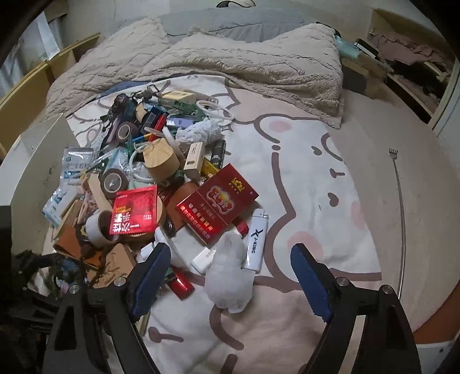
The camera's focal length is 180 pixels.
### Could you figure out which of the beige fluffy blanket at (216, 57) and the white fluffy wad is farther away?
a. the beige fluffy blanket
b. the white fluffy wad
a. the beige fluffy blanket

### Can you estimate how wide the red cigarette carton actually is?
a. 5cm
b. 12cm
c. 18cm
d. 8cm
a. 5cm

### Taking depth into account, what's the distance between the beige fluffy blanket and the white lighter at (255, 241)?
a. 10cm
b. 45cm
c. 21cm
b. 45cm

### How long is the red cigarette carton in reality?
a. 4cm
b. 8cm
b. 8cm

